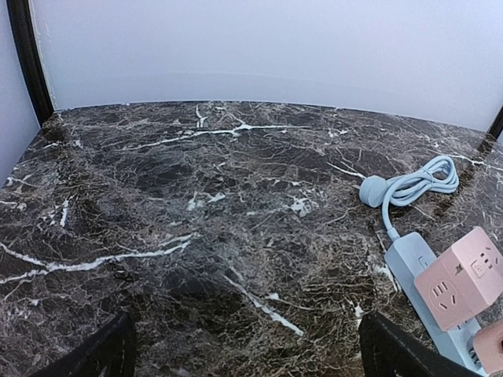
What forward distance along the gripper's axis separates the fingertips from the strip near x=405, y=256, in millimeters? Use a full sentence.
Projected onto the approach axis, the distance from the fingertips to the strip near x=405, y=256 comes to 110 millimeters.
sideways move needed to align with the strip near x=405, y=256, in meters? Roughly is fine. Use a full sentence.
Lining my fingers up with the strip near x=405, y=256 takes a sideways move of 0.15 meters to the right.
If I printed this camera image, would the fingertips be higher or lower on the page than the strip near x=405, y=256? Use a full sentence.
The fingertips are lower in the camera image.
